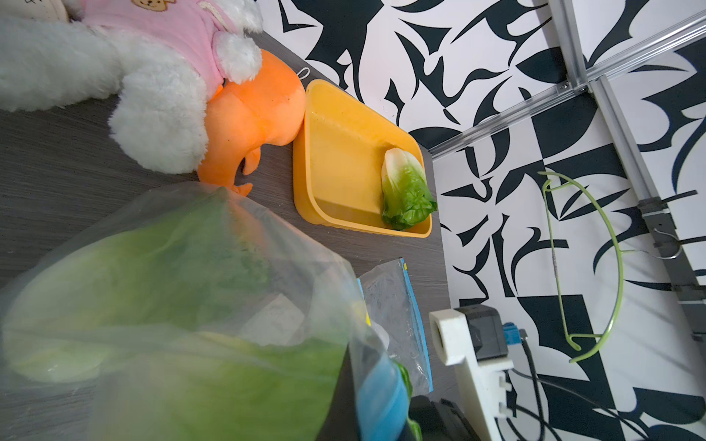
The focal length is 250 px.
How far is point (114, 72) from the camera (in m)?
0.23
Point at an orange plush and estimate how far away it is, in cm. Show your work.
Pixel: (256, 111)
Opposite edges: (200, 180), (292, 71)
Size in pixels = sqrt((292 - 200)^2 + (180 - 71)^2) = 143 px
Real size: about 18.9 cm
Depth = focal length * real size / size in pixels = 250 * 18.9 / 143 = 33.0 cm
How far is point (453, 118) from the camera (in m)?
0.75
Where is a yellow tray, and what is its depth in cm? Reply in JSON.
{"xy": [344, 140], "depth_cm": 53.8}
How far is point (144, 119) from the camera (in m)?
0.20
